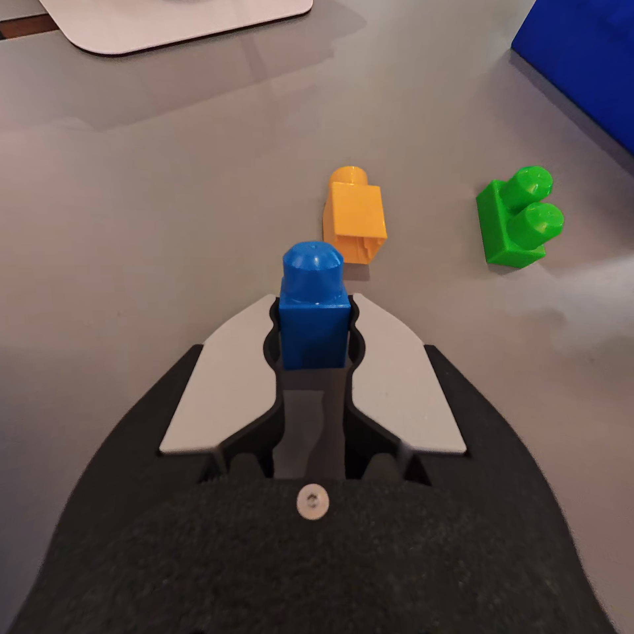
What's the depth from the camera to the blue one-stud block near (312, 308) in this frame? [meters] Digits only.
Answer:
0.115
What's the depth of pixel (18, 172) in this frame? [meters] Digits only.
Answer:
0.163
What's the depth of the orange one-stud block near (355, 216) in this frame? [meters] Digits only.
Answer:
0.156
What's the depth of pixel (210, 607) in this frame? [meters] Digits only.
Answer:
0.038
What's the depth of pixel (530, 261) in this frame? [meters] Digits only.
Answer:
0.196
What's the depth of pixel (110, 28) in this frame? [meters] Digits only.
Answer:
0.208
